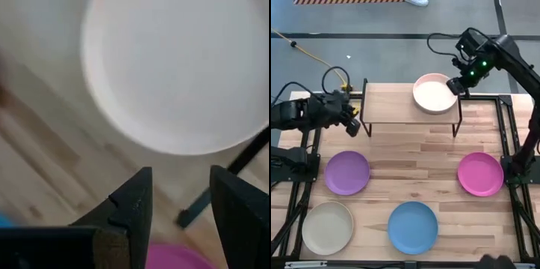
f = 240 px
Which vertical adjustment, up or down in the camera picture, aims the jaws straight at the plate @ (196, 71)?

up

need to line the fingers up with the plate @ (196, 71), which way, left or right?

right

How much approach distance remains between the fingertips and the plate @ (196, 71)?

134 mm

